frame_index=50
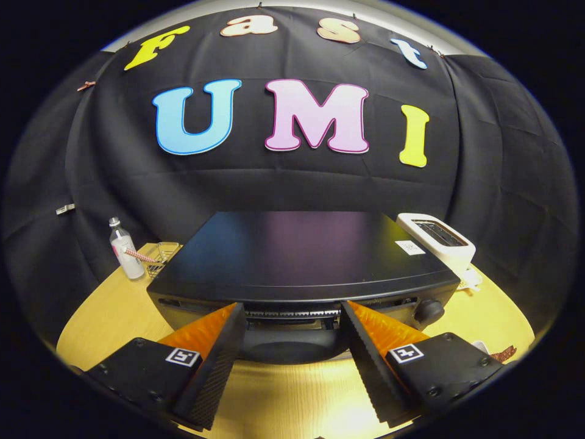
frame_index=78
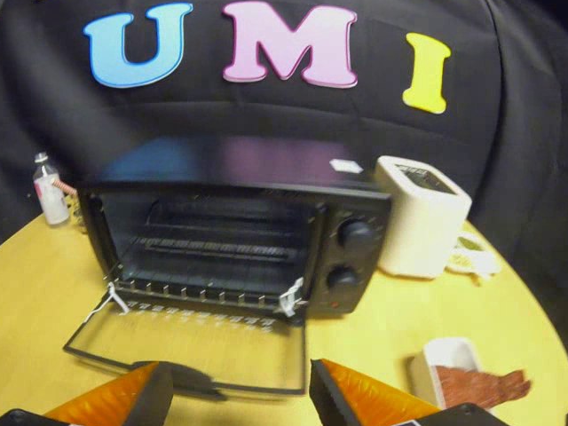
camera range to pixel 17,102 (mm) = 540
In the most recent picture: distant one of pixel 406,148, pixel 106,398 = pixel 406,148
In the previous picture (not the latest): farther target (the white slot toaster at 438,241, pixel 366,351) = white slot toaster at 438,241
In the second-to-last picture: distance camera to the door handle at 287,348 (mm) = 113
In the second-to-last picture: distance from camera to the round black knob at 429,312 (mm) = 153
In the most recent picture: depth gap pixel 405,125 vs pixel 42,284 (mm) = 449
